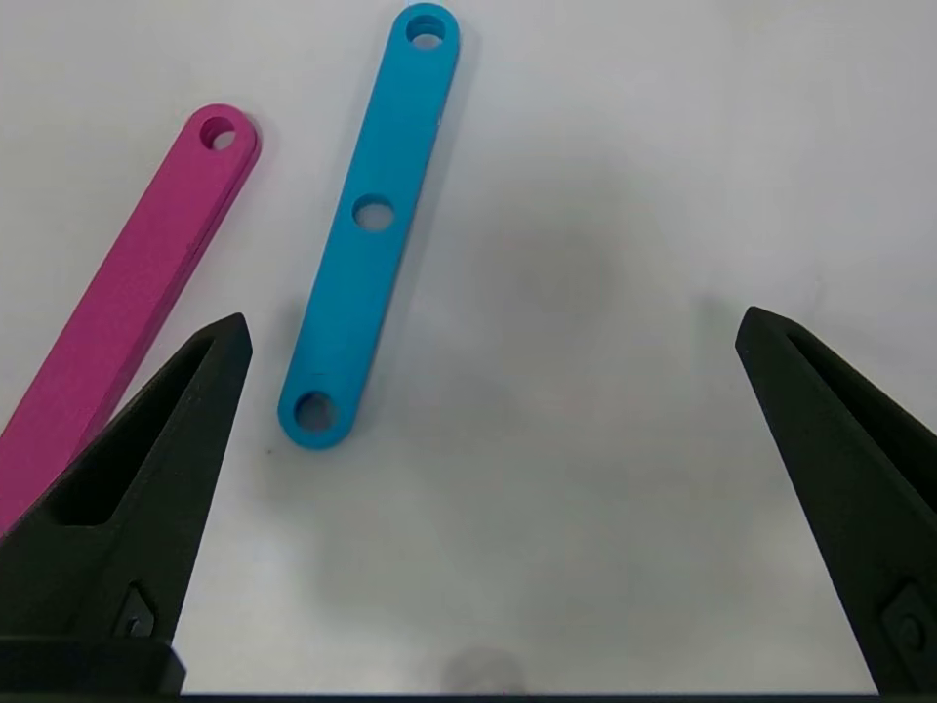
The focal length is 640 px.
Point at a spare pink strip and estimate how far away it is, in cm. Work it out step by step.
Position in the image: (109, 333)
Opposite edges: (66, 324), (139, 367)
Apparent size = sqrt((139 - 66)^2 + (367 - 324)^2) = 85 px
Physical size: about 2.0 cm
Depth = focal length * physical size / apparent size = 640 * 2.0 / 85 = 15.1 cm
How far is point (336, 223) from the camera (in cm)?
15.6
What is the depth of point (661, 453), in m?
0.154
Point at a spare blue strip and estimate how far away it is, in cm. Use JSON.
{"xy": [372, 225], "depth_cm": 16.2}
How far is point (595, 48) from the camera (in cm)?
17.2
